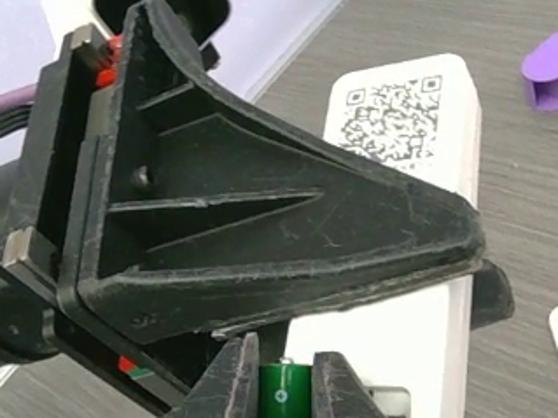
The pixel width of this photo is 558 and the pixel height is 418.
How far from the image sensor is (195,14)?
0.269 m

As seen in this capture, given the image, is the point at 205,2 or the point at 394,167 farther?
the point at 205,2

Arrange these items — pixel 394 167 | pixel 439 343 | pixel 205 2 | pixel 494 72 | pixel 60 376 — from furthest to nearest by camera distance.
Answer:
1. pixel 494 72
2. pixel 60 376
3. pixel 205 2
4. pixel 394 167
5. pixel 439 343

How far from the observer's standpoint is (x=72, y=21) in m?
0.240

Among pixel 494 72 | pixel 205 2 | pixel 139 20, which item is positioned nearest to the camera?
pixel 139 20

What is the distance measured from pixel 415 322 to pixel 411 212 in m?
0.023

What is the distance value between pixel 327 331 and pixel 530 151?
0.467 meters

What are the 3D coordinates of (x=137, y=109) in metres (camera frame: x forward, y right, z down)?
(0.198, -0.036, -0.025)

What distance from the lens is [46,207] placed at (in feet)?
0.585

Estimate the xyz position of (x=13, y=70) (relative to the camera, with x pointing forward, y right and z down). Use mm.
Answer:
(651, -222, -114)

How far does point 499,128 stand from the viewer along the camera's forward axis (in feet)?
2.002

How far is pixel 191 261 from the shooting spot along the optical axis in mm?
172

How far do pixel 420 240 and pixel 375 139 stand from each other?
0.138 feet

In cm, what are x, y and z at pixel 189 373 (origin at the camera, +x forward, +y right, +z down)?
(18.5, -2.2, 4.1)

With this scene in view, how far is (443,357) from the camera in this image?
0.143m

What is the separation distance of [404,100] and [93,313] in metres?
0.090

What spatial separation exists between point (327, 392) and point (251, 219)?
6.5 cm

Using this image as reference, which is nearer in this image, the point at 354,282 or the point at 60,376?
the point at 354,282

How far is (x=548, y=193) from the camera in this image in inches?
21.58

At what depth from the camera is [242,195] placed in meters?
0.170

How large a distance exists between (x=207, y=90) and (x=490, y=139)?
0.454 m

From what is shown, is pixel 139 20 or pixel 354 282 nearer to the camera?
pixel 354 282

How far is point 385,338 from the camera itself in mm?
151
